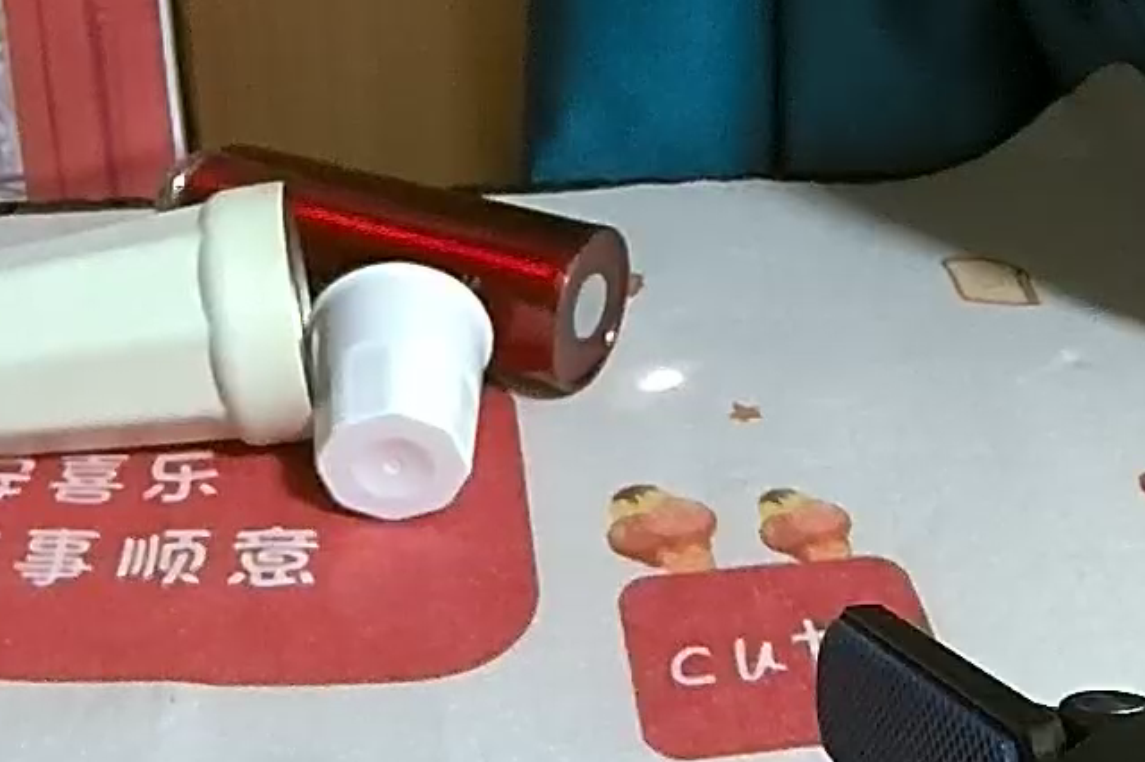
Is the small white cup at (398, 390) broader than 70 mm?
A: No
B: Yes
A
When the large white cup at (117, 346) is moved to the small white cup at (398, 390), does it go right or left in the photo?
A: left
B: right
B
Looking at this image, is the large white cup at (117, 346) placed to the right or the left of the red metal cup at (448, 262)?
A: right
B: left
B
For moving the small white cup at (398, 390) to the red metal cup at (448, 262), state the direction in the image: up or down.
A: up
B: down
A
